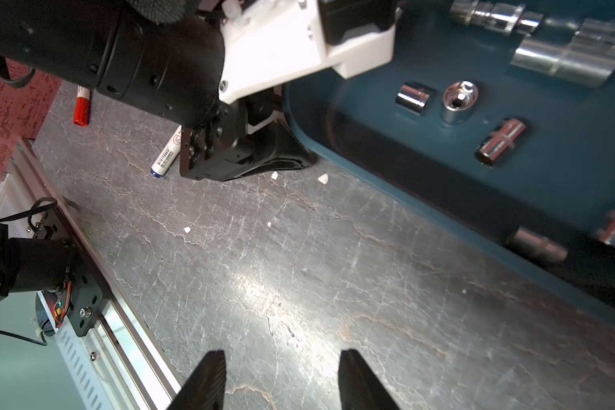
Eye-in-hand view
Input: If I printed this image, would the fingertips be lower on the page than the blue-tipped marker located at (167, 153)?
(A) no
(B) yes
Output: (B) yes
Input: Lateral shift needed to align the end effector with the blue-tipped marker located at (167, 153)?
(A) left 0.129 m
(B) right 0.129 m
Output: (A) left 0.129 m
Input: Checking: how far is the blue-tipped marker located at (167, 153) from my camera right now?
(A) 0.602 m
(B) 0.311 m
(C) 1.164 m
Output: (B) 0.311 m
